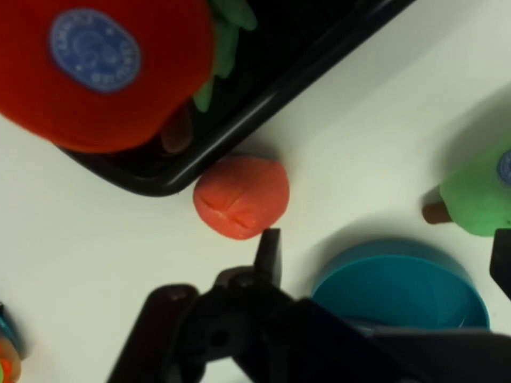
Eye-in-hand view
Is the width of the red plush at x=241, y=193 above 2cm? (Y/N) Y
